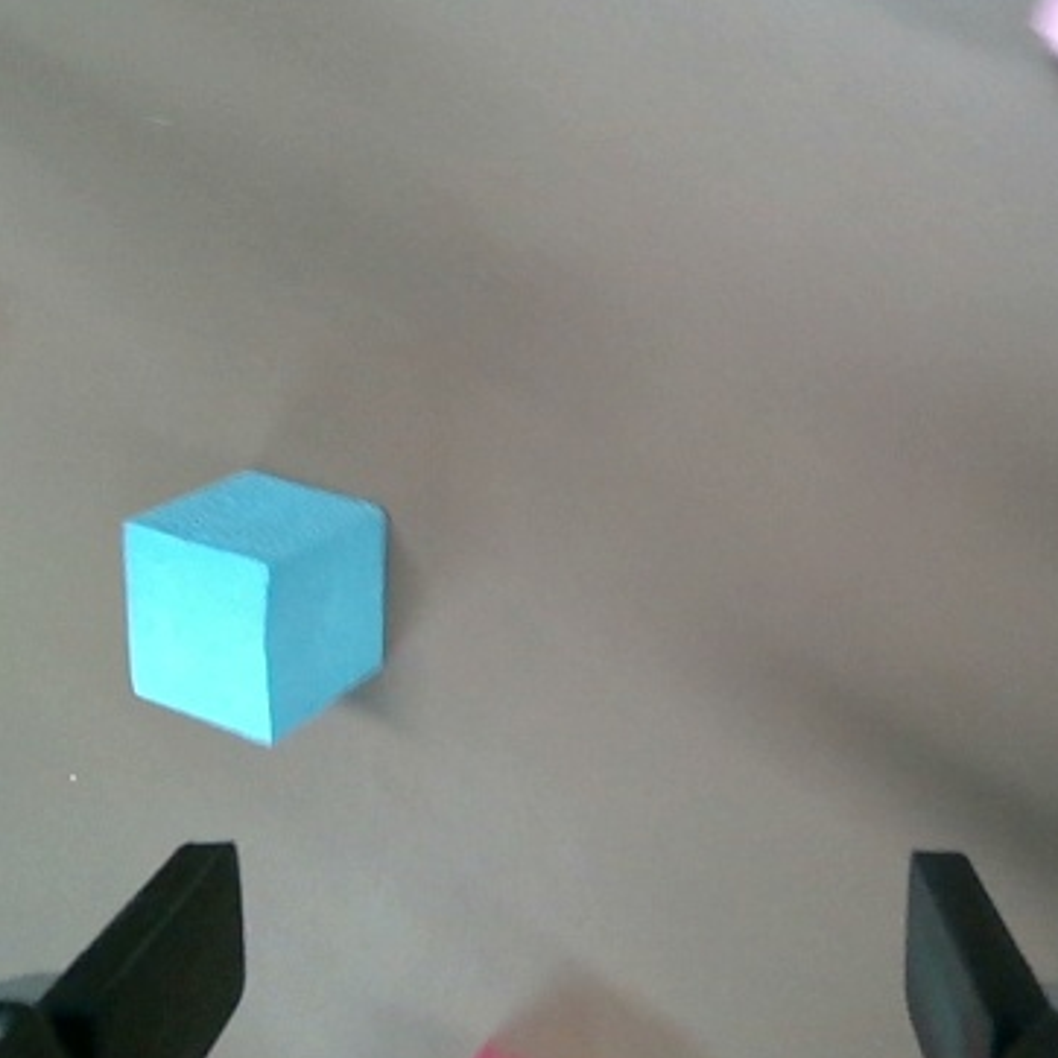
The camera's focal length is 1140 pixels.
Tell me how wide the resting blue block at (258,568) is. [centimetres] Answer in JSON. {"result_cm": 8.1}
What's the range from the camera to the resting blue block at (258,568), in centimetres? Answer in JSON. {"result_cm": 34.1}
